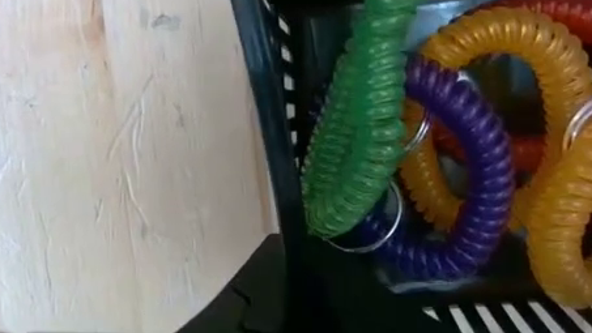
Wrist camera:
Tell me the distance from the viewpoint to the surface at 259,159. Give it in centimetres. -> That's 12 centimetres.
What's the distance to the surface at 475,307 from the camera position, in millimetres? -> Somewhere near 120 millimetres.
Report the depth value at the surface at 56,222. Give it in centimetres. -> Somewhere near 12 centimetres.
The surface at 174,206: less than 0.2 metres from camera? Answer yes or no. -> yes
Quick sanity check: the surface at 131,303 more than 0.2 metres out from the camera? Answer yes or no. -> no
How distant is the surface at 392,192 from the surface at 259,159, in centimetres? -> They're about 4 centimetres apart.
